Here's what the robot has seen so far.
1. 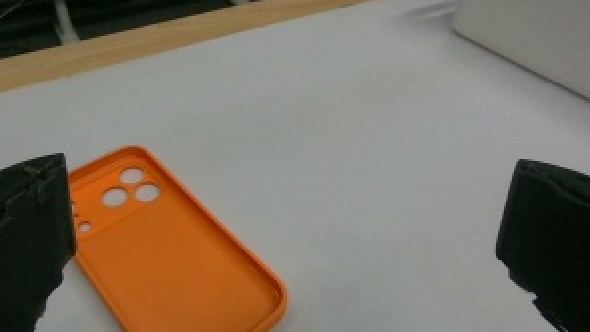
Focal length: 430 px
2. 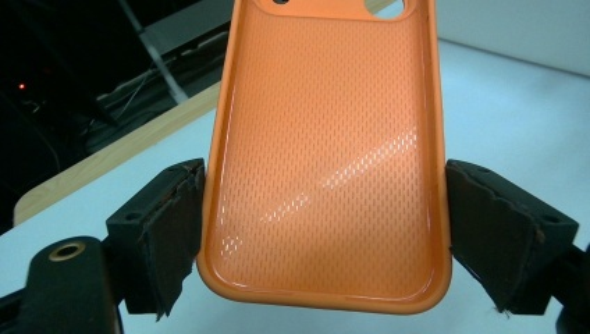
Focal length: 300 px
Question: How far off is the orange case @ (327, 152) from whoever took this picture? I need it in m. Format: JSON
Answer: {"value_m": 0.098}

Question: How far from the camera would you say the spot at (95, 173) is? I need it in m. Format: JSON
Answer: {"value_m": 0.403}

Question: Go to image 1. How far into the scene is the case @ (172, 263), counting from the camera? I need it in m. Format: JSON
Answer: {"value_m": 0.234}

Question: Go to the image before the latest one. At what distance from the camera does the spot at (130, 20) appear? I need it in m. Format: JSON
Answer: {"value_m": 1.724}

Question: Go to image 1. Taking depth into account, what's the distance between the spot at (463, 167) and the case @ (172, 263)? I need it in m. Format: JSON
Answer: {"value_m": 0.212}

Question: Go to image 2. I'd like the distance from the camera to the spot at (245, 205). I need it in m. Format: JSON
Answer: {"value_m": 0.093}

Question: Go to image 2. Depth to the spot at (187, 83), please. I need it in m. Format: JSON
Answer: {"value_m": 1.817}

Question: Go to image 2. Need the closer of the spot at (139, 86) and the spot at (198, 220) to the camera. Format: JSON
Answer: {"value": "spot at (198, 220)"}

